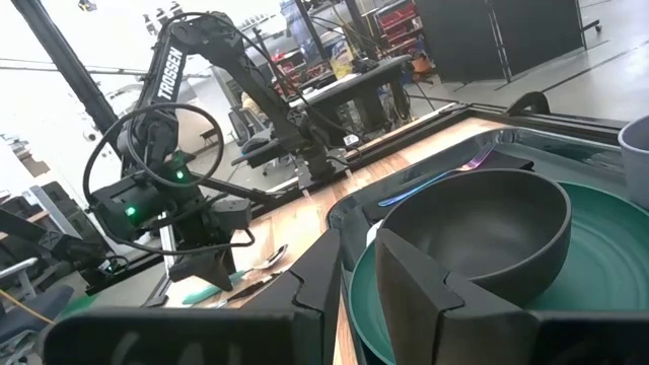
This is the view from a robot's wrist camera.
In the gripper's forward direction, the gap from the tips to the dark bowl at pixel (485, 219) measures 20 centimetres.
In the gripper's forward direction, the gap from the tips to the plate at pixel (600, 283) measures 11 centimetres.
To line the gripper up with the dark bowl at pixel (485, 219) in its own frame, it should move 15 centimetres right and 9 centimetres down.
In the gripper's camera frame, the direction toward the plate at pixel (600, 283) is down.
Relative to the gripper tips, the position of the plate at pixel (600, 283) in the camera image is lower.
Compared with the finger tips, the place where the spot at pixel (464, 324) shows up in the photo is lower.
